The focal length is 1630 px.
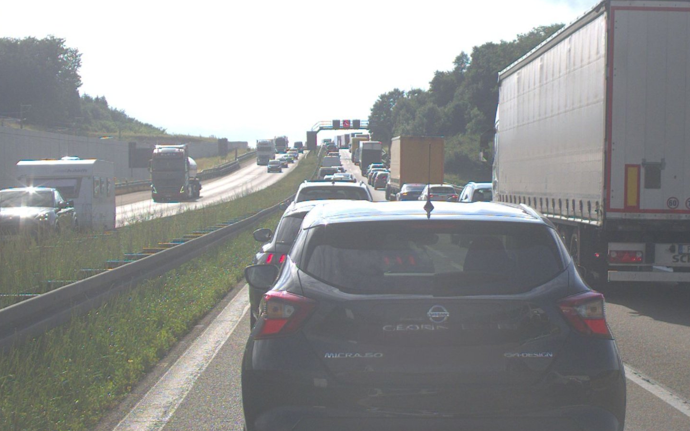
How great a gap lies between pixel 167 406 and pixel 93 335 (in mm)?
759

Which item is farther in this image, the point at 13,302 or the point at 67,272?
the point at 67,272

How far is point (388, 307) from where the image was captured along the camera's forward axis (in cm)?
706

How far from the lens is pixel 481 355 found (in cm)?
713

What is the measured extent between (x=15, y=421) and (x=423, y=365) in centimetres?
277

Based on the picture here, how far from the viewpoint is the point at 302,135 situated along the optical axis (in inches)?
285

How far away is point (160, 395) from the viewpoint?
12184 millimetres

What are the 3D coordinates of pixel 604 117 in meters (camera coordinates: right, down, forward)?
(3.46, -1.30, 21.74)

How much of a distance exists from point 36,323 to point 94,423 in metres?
1.35

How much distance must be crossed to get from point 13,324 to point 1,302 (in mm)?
1475

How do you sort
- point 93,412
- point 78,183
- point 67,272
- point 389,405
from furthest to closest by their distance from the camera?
point 78,183 > point 67,272 > point 93,412 > point 389,405

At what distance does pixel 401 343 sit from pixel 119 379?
5964 mm

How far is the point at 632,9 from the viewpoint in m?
20.8

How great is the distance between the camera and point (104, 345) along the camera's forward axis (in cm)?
1169

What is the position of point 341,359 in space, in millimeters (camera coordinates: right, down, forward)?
(-13, 628, 7153)

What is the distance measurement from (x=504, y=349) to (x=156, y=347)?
24.9 feet

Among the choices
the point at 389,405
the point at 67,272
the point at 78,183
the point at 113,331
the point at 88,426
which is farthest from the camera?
the point at 78,183

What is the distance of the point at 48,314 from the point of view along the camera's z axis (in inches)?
458

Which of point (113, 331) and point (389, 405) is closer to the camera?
point (389, 405)

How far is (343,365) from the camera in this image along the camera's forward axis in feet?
23.0

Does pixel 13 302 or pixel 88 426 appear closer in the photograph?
pixel 88 426

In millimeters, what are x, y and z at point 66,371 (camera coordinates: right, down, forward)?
(-1742, 970, 10223)

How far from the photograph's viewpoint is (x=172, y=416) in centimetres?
1107
